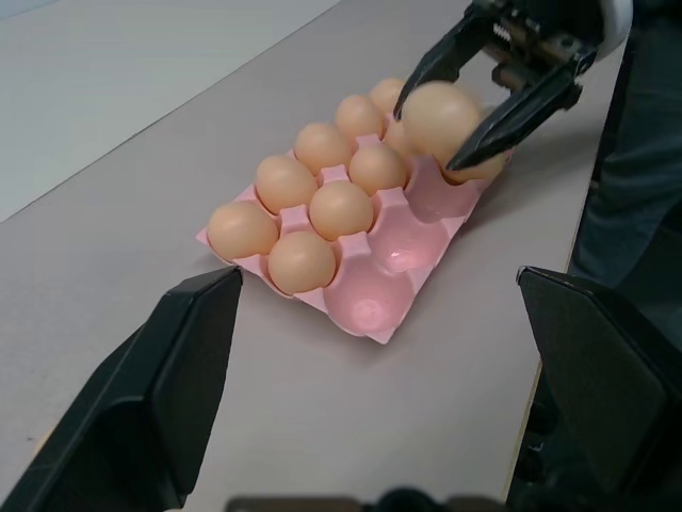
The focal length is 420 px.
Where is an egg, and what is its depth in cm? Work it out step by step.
Pixel: (302, 261)
Edges: (269, 269), (333, 253)
Span in pixels = sqrt((333 - 269)^2 + (269 - 253)^2) = 66 px
Real span ≈ 3.6 cm
Distance = focal length * real span / span in pixels = 420 * 3.6 / 66 = 22.9 cm
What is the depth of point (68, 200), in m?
0.314
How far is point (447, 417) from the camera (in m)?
0.206
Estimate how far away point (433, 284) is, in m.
0.264
